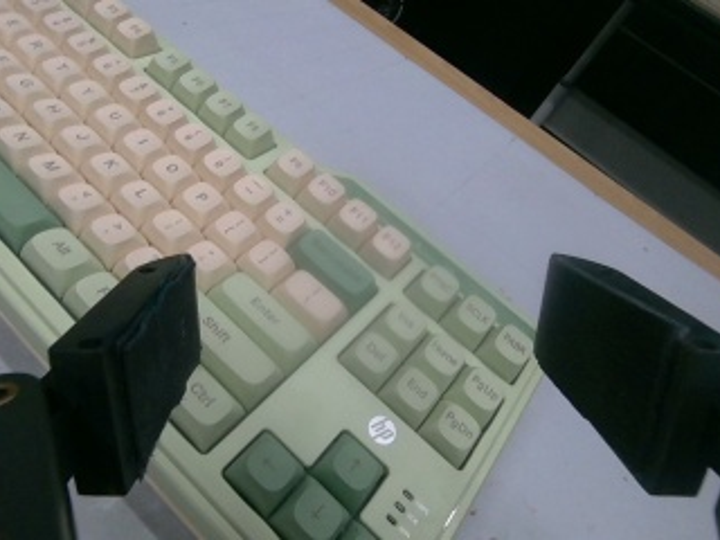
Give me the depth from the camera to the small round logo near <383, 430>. Approx. 16.9 cm
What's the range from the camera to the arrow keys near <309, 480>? Approx. 14.6 cm
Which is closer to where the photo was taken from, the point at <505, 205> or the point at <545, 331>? The point at <545, 331>
